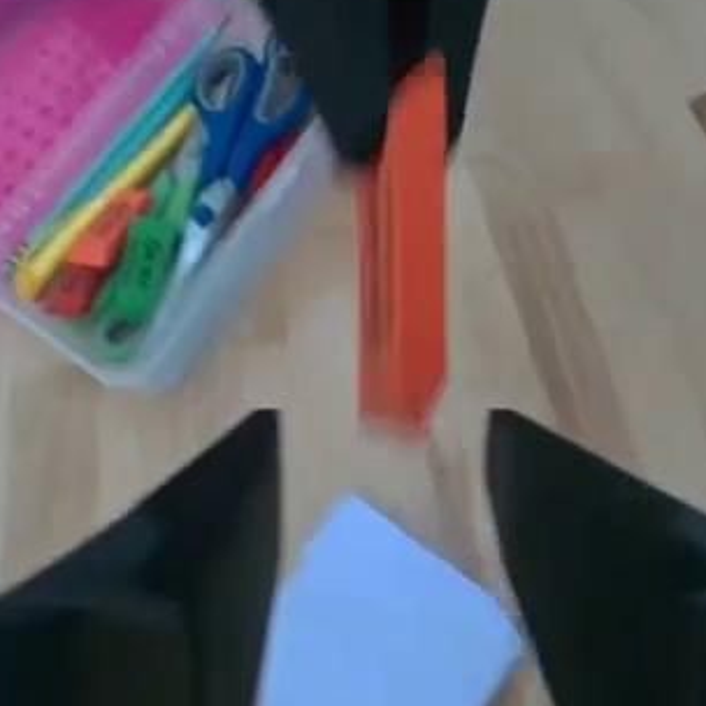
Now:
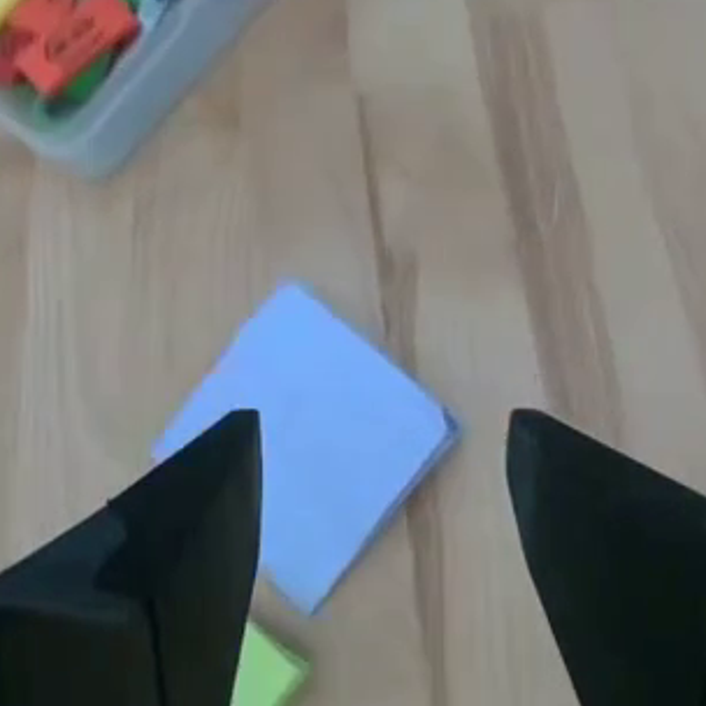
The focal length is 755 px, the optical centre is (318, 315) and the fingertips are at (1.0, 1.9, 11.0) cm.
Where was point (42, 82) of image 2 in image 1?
[101, 312]
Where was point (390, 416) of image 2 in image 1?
[457, 619]
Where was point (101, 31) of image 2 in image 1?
[151, 261]
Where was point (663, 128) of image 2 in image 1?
[686, 317]
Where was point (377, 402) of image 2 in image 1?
[446, 614]
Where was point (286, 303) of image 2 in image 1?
[350, 515]
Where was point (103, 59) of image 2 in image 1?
[155, 287]
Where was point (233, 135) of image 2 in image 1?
[280, 349]
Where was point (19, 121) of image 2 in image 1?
[81, 352]
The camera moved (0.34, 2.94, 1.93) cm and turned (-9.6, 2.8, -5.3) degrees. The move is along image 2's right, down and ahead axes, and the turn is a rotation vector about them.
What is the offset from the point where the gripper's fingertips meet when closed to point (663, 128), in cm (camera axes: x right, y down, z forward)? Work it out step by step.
In image 1: (686, 317)
Lens distortion: small
With the camera's turn undone = (686, 317) rotated by (9.6, -2.8, 5.3) degrees = (649, 223)
Parallax in y = 223 - 128 = 95 px
Pixels from centre = 223 - 315 = -92 px
Depth = (focal length * move down - pixels from centre * move ahead) / parallax = (755 * 2.94 - (-92) * 1.93) / 95 = (2219.7 - (-177.56)) / 95 = 2397.26 / 95 = 25.2 cm
Right of the camera = (x - centre x) * depth / focal length = (663 - 318) * 25.2 / 755 = 11.5 cm
Down from the camera = (y - centre y) * depth / focal length = (128 - 315) * 25.2 / 755 = -6.2 cm
From the fingertips = (right, down, depth) - fingertips = (11.5, -6.2, 25.2) - (1.0, 1.9, 11.0) = (10.5, -8.1, 14.2) cm
Is that point where the fingertips would close? no
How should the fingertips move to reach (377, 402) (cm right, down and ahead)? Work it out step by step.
In image 1: (446, 614)
Lens distortion: small
With the camera's turn undone = (446, 614) rotated by (9.6, -2.8, 5.3) degrees = (382, 482)
Parallax in y = 482 - 402 = 80 px
Pixels from centre = 482 - 315 = 167 px
Depth = (focal length * move down - pixels from centre * move ahead) / parallax = (755 * 2.94 - 167 * 1.93) / 80 = (2219.7 - 322.31) / 80 = 1897.39 / 80 = 23.7 cm
Right of the camera = (x - centre x) * depth / focal length = (377 - 318) * 23.7 / 755 = 1.9 cm
Down from the camera = (y - centre y) * depth / focal length = (402 - 315) * 23.7 / 755 = 2.7 cm
From the fingertips = (right, down, depth) - fingertips = (1.9, 2.7, 23.7) - (1.0, 1.9, 11.0) = (0.9, 0.8, 12.7) cm
Is that point where the fingertips would close? no
